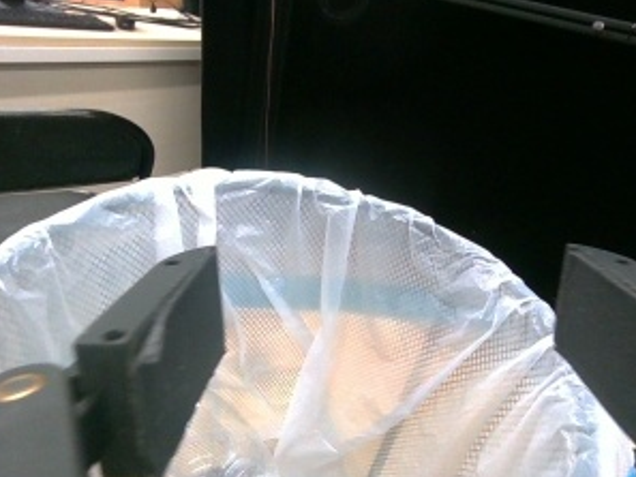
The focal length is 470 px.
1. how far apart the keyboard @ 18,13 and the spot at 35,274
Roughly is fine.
1.52 m or so.
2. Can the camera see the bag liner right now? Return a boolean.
true
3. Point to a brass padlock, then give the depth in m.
I can't answer that: there isn't a brass padlock in the photo.
